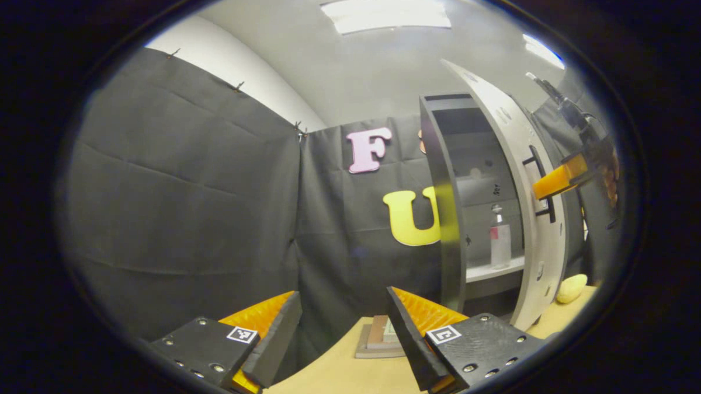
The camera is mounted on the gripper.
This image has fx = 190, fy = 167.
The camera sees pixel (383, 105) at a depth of 240.9 centimeters.
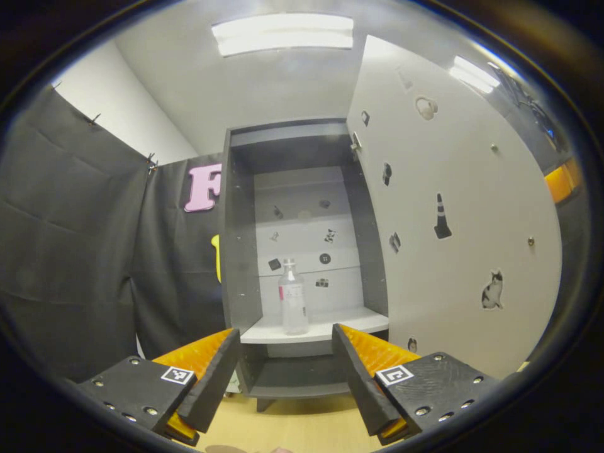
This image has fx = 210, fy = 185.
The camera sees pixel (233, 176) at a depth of 55.4 centimeters.
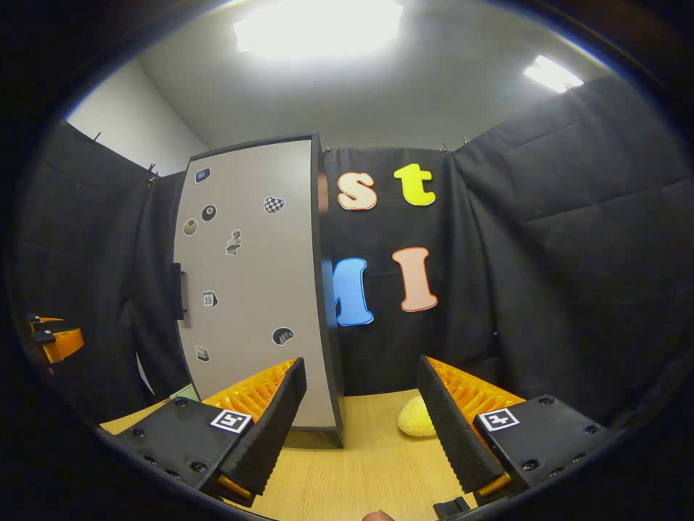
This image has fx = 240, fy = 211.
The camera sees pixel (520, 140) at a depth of 66.7 centimeters.
